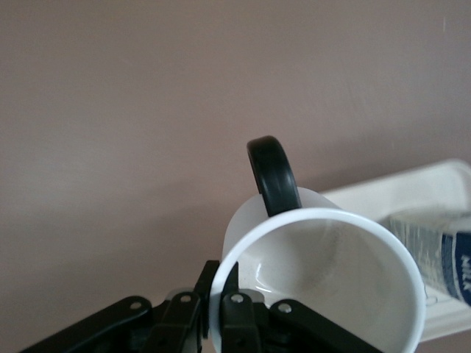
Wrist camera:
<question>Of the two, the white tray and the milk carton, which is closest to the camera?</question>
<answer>The milk carton</answer>
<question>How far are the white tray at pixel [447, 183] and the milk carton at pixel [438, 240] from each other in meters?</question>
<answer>Approximately 0.127 meters</answer>
